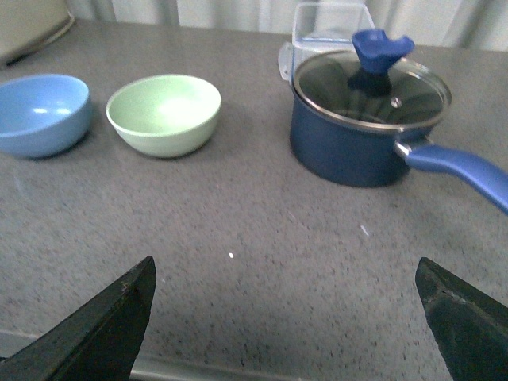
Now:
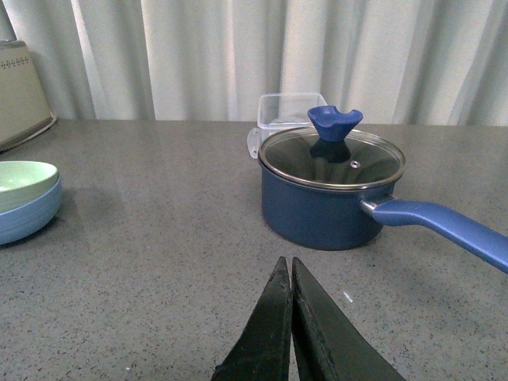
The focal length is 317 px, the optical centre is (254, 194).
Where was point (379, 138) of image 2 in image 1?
[425, 70]
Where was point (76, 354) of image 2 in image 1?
[118, 264]
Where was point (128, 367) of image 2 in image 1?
[163, 280]
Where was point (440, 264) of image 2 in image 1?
[462, 210]
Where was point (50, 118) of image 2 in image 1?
[68, 18]
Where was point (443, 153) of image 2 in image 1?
[493, 86]
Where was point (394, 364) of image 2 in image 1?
[400, 299]
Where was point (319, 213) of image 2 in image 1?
[350, 150]
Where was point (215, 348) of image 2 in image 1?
[240, 270]
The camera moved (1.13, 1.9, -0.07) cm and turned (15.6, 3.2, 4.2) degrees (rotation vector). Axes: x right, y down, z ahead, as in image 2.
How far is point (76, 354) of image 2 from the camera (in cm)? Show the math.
Same point in image 1: (118, 264)
Lens distortion: small
Corrected for the turn = (118, 264) rotated by (-15.6, -3.2, -4.2) degrees = (89, 379)
Parallax in y = 379 - 354 = 25 px
Pixels from centre = 379 - 194 = 185 px
Depth = (focal length * move down - pixels from centre * move ahead) / parallax = (317 * 1.9 - 185 * (-0.07)) / 25 = (602.3 - (-12.95)) / 25 = 615.25 / 25 = 24.6 cm
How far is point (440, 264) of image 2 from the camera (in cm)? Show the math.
Same point in image 1: (462, 210)
Lens distortion: small
Corrected for the turn = (462, 210) rotated by (-15.6, -3.2, -4.2) degrees = (450, 282)
Parallax in y = 282 - 264 = 18 px
Pixels from centre = 282 - 194 = 88 px
Depth = (focal length * move down - pixels from centre * move ahead) / parallax = (317 * 1.9 - 88 * (-0.07)) / 18 = (602.3 - (-6.16)) / 18 = 608.46 / 18 = 33.8 cm
